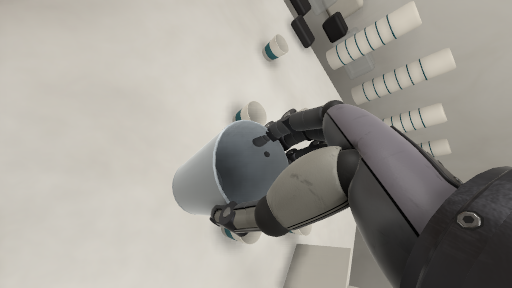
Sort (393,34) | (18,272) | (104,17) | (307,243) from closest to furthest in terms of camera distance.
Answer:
(18,272) < (104,17) < (307,243) < (393,34)

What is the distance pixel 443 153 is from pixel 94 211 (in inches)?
67.12

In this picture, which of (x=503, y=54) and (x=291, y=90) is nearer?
(x=291, y=90)

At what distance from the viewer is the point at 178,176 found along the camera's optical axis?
175 millimetres

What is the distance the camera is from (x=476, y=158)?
1.621m

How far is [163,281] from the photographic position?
15.26 inches

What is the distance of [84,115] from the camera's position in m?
0.368

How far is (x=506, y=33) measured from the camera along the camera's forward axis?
113.9 cm

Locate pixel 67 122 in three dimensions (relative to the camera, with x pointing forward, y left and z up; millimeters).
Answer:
(350, 307, 35)

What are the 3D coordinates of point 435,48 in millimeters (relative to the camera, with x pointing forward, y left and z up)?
(1301, -1086, 578)

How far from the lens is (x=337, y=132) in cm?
9.2

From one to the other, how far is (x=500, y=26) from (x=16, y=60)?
6.238 feet

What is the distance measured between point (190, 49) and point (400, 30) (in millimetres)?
975

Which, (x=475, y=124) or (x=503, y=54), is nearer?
(x=503, y=54)

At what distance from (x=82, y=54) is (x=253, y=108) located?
1.241 feet

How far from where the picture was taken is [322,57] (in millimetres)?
1609

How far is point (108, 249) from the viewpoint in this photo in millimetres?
346

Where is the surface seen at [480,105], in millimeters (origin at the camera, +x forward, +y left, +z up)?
(1394, -1455, 250)

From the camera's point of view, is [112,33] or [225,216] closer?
[225,216]

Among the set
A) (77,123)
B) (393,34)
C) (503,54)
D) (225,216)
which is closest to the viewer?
(225,216)

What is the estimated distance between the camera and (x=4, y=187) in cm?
28.7

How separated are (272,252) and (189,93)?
18.46 inches

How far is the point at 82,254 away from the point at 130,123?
226 millimetres
